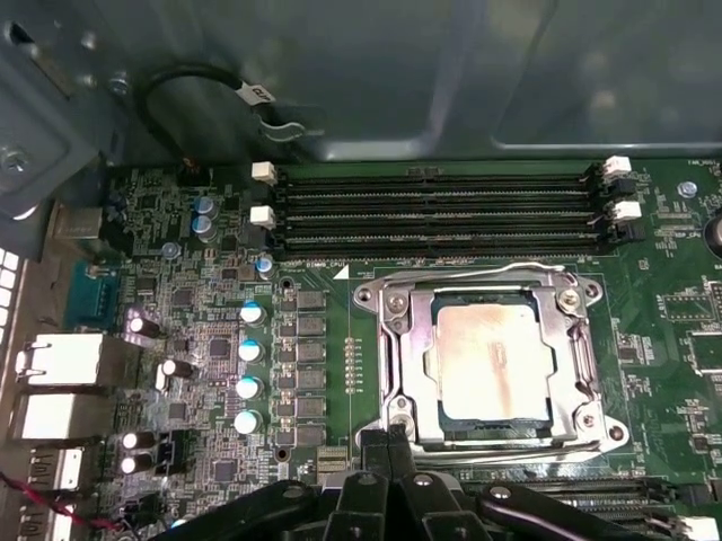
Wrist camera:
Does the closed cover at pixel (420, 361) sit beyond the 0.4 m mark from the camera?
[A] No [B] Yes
[A] No
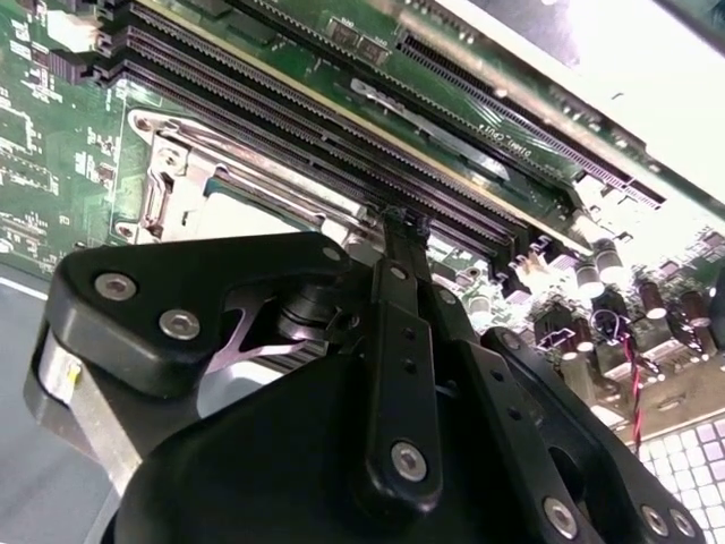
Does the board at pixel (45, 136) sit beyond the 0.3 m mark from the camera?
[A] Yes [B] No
[B] No
